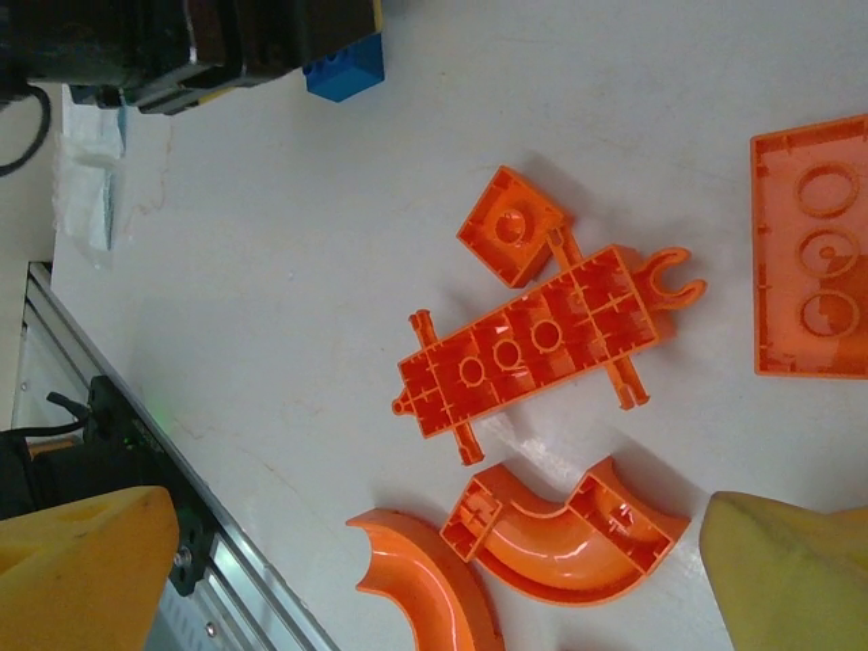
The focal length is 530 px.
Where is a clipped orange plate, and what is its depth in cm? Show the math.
Location: (809, 170)
Edge pixels: (809, 126), (809, 375)
Apparent span = 375 − 126 = 249 px
True span ≈ 6.3 cm
Depth = focal length × true span ÷ apparent span = 530 × 6.3 ÷ 249 = 13.4 cm
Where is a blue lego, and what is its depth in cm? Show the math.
Location: (354, 68)
Edge pixels: (308, 91), (381, 56)
Apparent span = √((381 − 308)² + (91 − 56)²) = 81 px
True span ≈ 3.7 cm
Depth = focal length × true span ÷ apparent span = 530 × 3.7 ÷ 81 = 24.2 cm
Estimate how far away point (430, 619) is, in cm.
21.8
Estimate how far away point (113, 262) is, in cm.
43.5
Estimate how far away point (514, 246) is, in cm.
19.0
